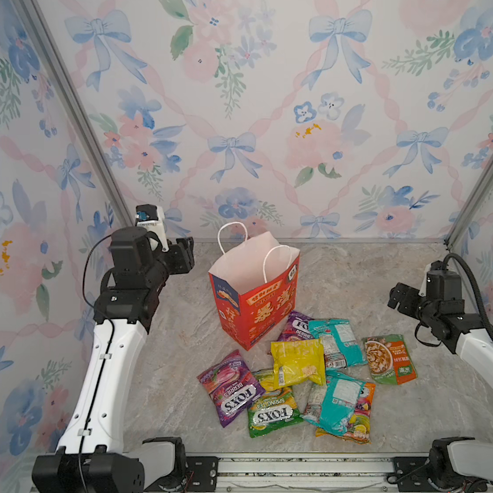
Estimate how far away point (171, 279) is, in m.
1.120
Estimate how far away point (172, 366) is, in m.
0.925
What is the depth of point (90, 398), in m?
0.420
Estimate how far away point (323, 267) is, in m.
1.157
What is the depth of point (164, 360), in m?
0.937
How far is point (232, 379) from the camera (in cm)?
85.8
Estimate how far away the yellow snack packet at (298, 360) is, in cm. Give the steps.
Endpoints: (297, 340), (300, 381)
Physical span ≈ 10.8 cm
Span in the image = √((300 − 297)² + (381 − 340)²) = 41 px
Focal length ≈ 330 px
Distance = focal length × physical span ÷ span in the image = 330 × 10.8 ÷ 41 = 86.9 cm
